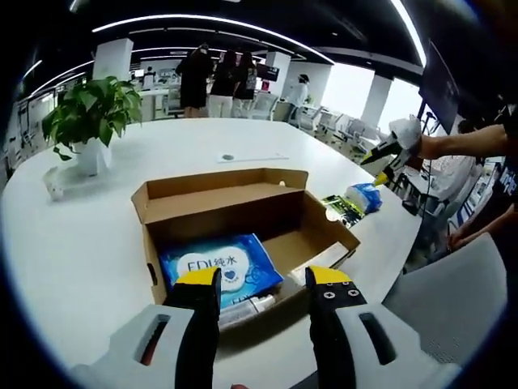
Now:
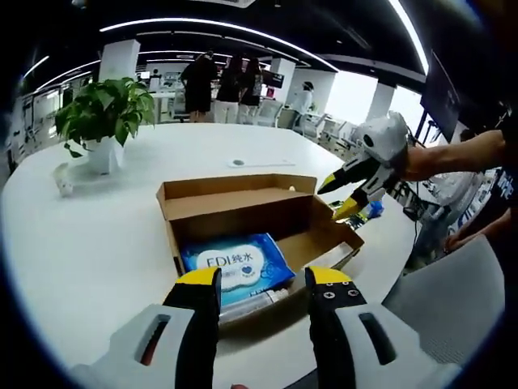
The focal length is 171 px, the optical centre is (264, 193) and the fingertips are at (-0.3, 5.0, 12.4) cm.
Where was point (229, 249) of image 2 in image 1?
[211, 252]
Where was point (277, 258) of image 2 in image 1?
[263, 262]
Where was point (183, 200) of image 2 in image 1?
[164, 200]
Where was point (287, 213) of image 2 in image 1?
[276, 211]
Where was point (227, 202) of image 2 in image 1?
[211, 200]
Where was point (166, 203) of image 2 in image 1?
[147, 204]
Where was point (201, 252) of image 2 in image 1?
[182, 256]
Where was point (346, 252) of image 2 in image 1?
[340, 253]
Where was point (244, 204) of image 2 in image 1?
[228, 202]
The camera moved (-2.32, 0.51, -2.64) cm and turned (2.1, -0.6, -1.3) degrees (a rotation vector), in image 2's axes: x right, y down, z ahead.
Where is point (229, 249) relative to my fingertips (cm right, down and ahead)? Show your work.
Same point in image 1: (211, 252)
Lens distortion: too large to triangulate
Depth ≈ 27.1 cm
Right of the camera ≈ -5.9 cm
Down from the camera ≈ 9.3 cm
From the fingertips = (right, down, depth) - fingertips = (-5.9, 9.3, 27.1) - (-0.3, 5.0, 12.4) = (-5.6, 4.3, 14.7) cm
Would closing now pinch that exact spot? no
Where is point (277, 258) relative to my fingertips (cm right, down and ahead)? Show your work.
Same point in image 1: (263, 262)
Lens distortion: small
With the camera's turn undone = (263, 262) rotated by (-2.1, 0.6, 1.3) degrees = (263, 269)
Parallax in x = 263 - 277 = -14 px
Pixels from centre = 263 - 264 = -1 px
Depth = (focal length × move right - pixels from centre × move ahead) / parallax = (171 × (-2.32) - (-1) × (-2.64)) / (-14) = (-396.72 - 2.64) / (-14) = -399.36 / (-14) = 28.5 cm
Right of the camera ≈ 2.2 cm
Down from the camera ≈ 11.5 cm
From the fingertips = (right, down, depth) - fingertips = (2.2, 11.5, 28.5) - (-0.3, 5.0, 12.4) = (2.5, 6.5, 16.1) cm
Would closing now pinch that exact spot? no
